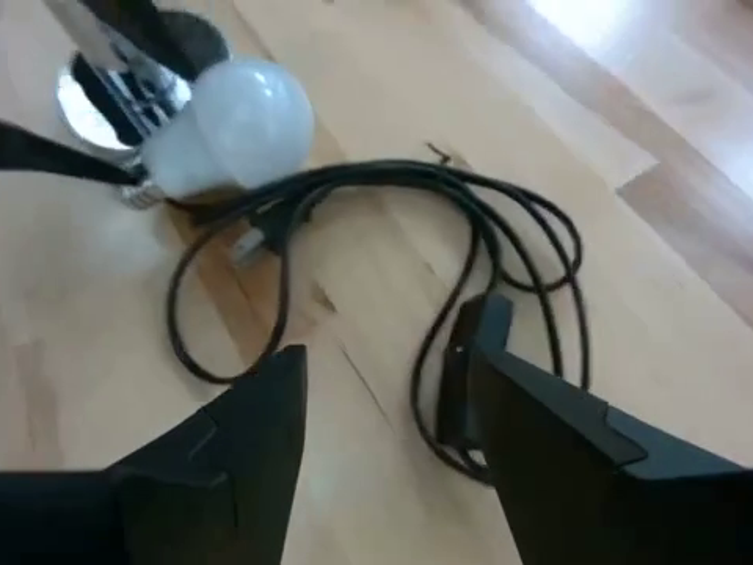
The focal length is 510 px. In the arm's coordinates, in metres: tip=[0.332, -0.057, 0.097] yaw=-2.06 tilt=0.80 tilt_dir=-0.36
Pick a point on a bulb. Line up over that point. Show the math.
Bulb: pixel (236, 140)
Where the gripper would land: (418, 432)
Gap right in the image ~ -0.071 m
Gap up in the image ~ 0.116 m
Image right, in the arm's axes = (cos(yaw), sin(yaw)) = (cos(-2.06), sin(-2.06)) = (-0.470, -0.883)
Image up, in the arm's axes = (-sin(yaw), cos(yaw)) = (0.883, -0.470)
Move = gap right * image right + gap up * image up = -0.071 * (-0.470, -0.883) + 0.116 * (0.883, -0.470) = (0.136, 0.008) m
Target = tip + move = (0.332, -0.057) + (0.136, 0.008) = (0.468, -0.049) m
Distance to move = sqrt(0.136**2 + 0.008**2) = 0.136 m
Lined up to begin with (within 0.02 m)? 0.136 >= 0.02, so no
